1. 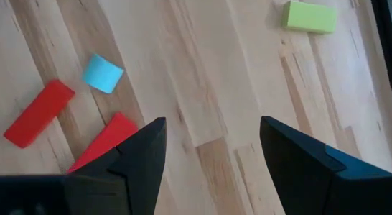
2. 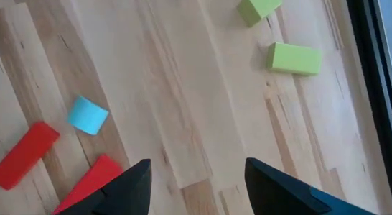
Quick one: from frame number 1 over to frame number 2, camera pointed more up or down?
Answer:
up
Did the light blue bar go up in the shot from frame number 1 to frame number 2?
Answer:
no
